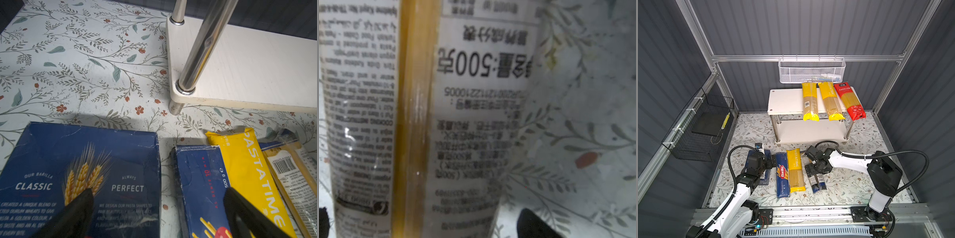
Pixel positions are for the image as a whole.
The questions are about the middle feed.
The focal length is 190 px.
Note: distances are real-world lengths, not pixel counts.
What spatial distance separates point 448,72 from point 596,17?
0.227 ft

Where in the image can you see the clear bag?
[413,91]

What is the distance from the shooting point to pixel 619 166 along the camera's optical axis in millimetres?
120

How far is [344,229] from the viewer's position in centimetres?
7.3

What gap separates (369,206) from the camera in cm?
7.1

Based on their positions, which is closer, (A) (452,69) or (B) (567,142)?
(A) (452,69)

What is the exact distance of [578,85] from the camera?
104 millimetres

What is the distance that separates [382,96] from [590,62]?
0.300 feet

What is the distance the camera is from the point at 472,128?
0.07 metres

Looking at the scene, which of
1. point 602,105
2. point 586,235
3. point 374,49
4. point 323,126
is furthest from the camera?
point 586,235

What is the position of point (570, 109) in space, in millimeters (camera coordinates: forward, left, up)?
(107, -41, 5)

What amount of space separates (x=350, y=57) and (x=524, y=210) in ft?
0.33

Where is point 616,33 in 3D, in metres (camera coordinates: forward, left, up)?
(0.099, -0.055, 0.034)

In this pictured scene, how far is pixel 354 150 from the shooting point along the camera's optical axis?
6.5cm

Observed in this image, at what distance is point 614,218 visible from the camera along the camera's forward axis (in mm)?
130

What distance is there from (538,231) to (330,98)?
9.9 centimetres

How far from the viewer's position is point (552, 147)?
111 millimetres
